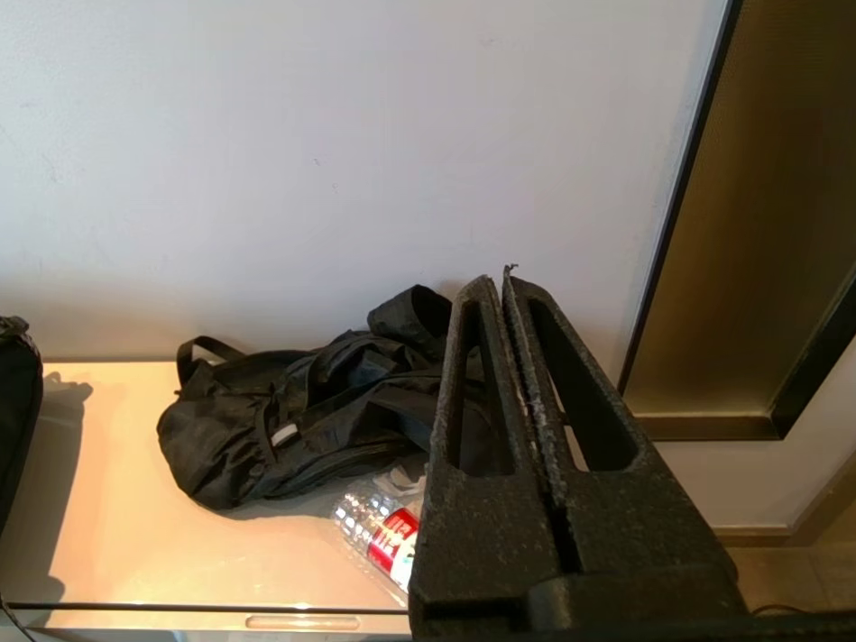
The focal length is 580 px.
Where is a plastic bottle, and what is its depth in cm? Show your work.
Location: (376, 521)
Endpoints: (363, 555), (404, 505)
Size in the image = √((404 − 363)² + (555 − 505)²) = 65 px
Physical size ≈ 7.1 cm
Distance from the camera = focal length × physical size / size in the image = 580 × 7.1 / 65 = 63.4 cm
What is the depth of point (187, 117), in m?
0.582
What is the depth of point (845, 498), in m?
1.168
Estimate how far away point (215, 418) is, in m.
0.676
